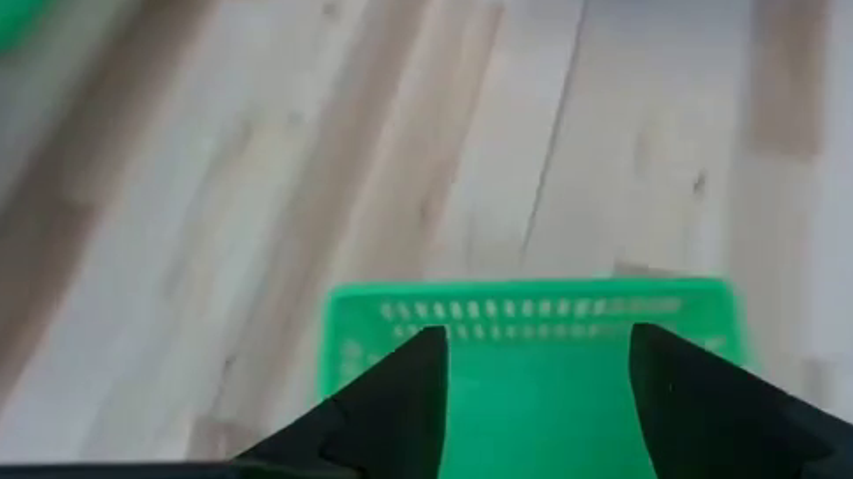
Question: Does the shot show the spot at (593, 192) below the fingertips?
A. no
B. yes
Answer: A.

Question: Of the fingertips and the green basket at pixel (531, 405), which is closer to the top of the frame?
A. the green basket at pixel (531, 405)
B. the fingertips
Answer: B.

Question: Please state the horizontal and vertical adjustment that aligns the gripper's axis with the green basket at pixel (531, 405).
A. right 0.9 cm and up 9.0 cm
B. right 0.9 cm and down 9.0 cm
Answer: B.

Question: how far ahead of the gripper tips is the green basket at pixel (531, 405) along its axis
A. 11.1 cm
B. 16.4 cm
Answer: A.

